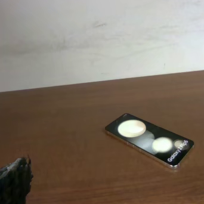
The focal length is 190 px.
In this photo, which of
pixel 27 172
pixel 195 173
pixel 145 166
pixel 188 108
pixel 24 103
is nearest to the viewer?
pixel 27 172

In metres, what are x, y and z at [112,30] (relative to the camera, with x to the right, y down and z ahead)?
(0.031, -0.204, 0.555)

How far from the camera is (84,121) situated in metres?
0.450

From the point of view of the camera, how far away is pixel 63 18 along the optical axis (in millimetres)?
552

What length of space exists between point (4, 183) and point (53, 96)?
0.526 meters

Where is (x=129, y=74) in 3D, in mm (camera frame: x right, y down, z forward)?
(88, -88, 615)

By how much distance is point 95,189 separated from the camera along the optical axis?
28.6 cm

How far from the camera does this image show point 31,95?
622 millimetres

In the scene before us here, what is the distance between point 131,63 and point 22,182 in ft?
1.784

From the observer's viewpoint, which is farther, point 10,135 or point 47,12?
point 47,12

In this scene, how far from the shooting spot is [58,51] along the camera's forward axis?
1.965 feet

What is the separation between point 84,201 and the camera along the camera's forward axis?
27.3cm

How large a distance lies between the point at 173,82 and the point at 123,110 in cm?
19.7

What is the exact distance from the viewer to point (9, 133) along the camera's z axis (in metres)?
0.459

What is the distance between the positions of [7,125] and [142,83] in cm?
37.5

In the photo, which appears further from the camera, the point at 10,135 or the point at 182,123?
the point at 10,135

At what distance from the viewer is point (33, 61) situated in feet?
2.042

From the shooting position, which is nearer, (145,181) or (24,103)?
(145,181)

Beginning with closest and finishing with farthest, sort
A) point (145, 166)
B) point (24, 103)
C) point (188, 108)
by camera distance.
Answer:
point (145, 166) < point (188, 108) < point (24, 103)

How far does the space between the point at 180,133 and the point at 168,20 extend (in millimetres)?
338

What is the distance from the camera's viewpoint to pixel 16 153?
0.393 m

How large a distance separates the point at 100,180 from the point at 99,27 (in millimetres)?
419

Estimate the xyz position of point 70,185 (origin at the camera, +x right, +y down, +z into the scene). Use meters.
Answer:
(-0.047, 0.128, 0.302)
